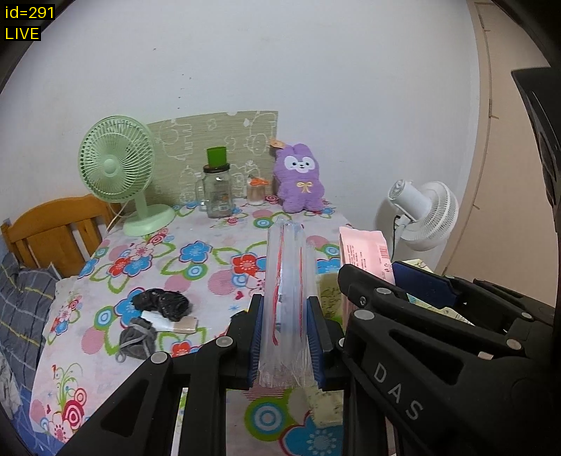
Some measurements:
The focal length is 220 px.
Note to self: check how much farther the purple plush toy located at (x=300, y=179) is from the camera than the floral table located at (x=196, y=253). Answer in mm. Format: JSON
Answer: {"value_mm": 143}
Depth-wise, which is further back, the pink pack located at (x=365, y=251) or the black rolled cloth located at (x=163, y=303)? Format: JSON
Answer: {"value": "black rolled cloth"}
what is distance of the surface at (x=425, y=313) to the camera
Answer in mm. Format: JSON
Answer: {"value_mm": 63}
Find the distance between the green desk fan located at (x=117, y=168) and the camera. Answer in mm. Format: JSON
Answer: {"value_mm": 346}
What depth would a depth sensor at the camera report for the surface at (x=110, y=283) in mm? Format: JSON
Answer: {"value_mm": 333}
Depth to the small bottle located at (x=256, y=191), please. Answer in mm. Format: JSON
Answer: {"value_mm": 611}
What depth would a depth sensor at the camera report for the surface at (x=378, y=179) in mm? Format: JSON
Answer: {"value_mm": 765}
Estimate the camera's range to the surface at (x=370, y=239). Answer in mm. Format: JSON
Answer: {"value_mm": 156}
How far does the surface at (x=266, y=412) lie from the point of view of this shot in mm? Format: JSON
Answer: {"value_mm": 188}
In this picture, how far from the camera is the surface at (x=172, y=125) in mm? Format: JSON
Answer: {"value_mm": 511}
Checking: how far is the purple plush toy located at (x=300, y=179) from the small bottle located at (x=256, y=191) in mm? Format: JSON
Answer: {"value_mm": 132}
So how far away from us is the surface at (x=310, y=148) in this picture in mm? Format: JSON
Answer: {"value_mm": 652}
